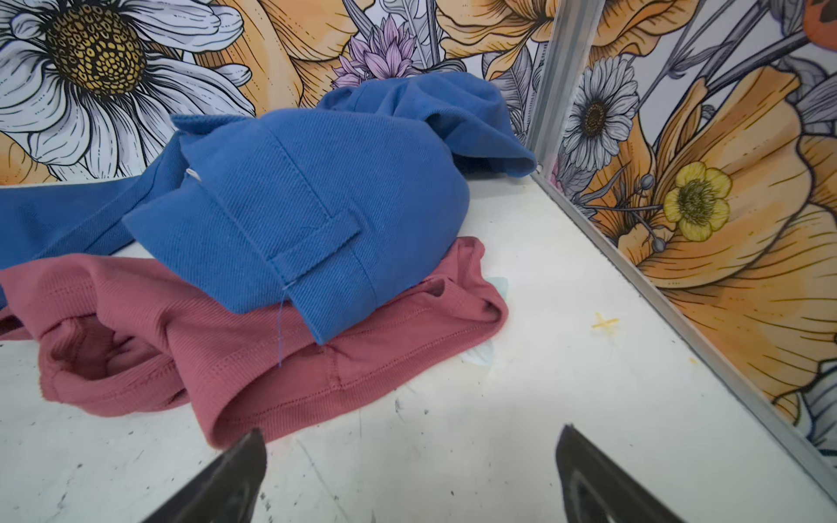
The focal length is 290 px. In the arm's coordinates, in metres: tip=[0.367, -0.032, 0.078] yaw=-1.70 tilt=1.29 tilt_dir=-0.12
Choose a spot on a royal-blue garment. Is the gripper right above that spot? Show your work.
Royal-blue garment: pixel (317, 190)
Spot straight below the gripper: (411, 501)
Offset right in the image ≈ -0.049 m
Offset up in the image ≈ 0.111 m
Image right, in the arm's axes = (cos(yaw), sin(yaw)) = (cos(-1.70), sin(-1.70)) = (-0.129, -0.992)
Image up, in the arm's axes = (-sin(yaw), cos(yaw)) = (0.992, -0.129)
Move = offset right × image right + offset up × image up = -0.049 × (-0.129, -0.992) + 0.111 × (0.992, -0.129) = (0.116, 0.034) m
Goal = tip + move = (0.367, -0.032) + (0.116, 0.034) = (0.483, 0.002) m
Distance to move = √(0.116² + 0.034²) = 0.121 m
Lined up (within 0.02 m)? 0.121 ≥ 0.02, so no
